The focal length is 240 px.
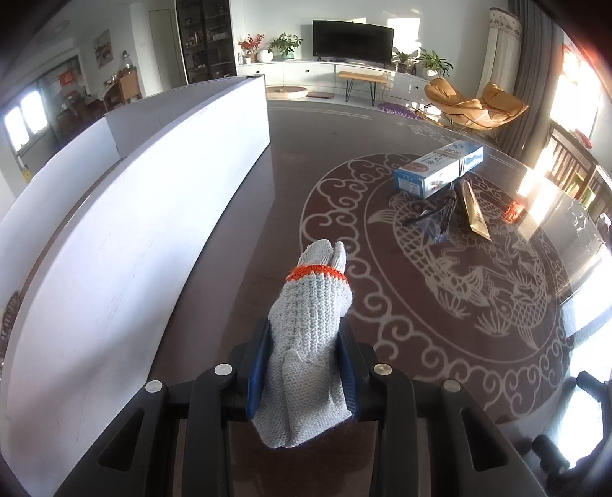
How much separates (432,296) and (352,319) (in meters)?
0.064

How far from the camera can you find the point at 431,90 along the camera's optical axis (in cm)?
130.7

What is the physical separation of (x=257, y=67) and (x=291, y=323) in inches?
123.77

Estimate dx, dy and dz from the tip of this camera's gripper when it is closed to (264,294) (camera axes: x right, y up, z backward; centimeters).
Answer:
(-2.4, 1.5, -2.6)

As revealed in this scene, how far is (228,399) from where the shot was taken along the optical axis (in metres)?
0.068

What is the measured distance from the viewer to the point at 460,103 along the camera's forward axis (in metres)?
1.095

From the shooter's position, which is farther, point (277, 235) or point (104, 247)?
point (277, 235)

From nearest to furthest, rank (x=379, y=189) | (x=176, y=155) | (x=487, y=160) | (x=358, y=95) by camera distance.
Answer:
1. (x=176, y=155)
2. (x=379, y=189)
3. (x=487, y=160)
4. (x=358, y=95)

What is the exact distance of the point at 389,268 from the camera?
0.548 feet

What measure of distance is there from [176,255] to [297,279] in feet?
0.277

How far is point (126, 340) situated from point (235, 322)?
0.070 meters

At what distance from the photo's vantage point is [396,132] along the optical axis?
0.322 metres

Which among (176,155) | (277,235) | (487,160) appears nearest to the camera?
(176,155)

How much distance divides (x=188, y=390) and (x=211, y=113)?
16.9 centimetres

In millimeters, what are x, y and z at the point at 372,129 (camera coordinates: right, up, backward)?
(117, 219, -322)

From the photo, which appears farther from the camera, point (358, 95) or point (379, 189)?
point (358, 95)

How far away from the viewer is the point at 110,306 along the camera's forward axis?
0.085 metres

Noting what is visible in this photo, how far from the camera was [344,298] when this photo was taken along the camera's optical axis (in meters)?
0.119

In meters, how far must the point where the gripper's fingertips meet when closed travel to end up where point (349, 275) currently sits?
0.056

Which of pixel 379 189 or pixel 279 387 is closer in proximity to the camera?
pixel 279 387

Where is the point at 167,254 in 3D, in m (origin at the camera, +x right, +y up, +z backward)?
(-0.082, 0.007, -0.130)

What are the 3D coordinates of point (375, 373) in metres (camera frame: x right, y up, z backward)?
(0.027, -0.038, -0.075)

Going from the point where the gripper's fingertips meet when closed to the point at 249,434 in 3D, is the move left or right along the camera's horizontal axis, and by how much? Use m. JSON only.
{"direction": "left", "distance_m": 0.028}

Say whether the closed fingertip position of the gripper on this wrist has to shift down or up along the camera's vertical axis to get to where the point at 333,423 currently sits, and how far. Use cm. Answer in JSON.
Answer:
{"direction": "down", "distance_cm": 3.7}

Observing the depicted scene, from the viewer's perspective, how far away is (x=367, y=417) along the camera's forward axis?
0.210 ft

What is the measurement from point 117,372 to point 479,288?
25.9 cm

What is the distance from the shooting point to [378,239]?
18.3 centimetres
